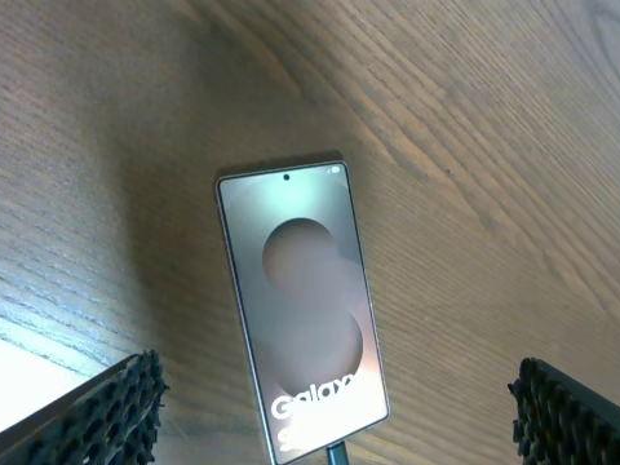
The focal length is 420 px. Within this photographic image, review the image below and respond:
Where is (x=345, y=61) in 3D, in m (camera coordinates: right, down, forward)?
(0.023, -0.107, 0.261)

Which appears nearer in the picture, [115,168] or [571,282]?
[115,168]

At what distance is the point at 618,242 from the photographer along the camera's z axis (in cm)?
38.1

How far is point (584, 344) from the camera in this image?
1.170 ft

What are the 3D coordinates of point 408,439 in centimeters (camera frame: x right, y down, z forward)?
(6.7, 13.9, 27.5)

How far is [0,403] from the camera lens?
7.51 inches

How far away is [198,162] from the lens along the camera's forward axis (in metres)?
0.23

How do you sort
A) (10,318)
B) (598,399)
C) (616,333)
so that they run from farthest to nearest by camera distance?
(616,333) > (10,318) > (598,399)

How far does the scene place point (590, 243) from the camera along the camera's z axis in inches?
14.28

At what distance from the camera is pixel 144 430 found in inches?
3.54

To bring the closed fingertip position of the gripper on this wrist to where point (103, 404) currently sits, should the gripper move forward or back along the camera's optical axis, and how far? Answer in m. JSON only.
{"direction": "back", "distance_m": 0.018}

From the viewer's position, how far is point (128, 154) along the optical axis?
212 mm

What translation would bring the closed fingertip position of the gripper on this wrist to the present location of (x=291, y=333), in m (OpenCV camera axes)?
(-0.018, 0.022, 0.139)

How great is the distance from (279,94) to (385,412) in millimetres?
202

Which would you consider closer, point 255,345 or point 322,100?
point 255,345

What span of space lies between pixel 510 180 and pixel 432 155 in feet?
0.27

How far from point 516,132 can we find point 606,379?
25.2 cm

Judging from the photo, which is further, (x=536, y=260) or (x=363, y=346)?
(x=536, y=260)

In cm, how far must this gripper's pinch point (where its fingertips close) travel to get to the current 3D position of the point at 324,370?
15.3

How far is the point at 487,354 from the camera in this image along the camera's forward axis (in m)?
0.31

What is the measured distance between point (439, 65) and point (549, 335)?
0.24 metres

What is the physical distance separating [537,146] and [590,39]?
135mm

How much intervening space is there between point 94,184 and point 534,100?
1.069ft

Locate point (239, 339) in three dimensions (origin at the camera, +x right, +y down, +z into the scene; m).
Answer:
(-0.038, 0.058, 0.232)

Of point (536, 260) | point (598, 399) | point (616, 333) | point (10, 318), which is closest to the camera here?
point (598, 399)

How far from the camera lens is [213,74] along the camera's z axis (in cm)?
22.9

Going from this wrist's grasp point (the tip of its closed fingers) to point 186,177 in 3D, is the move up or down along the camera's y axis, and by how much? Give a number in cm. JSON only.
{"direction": "up", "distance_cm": 6.2}
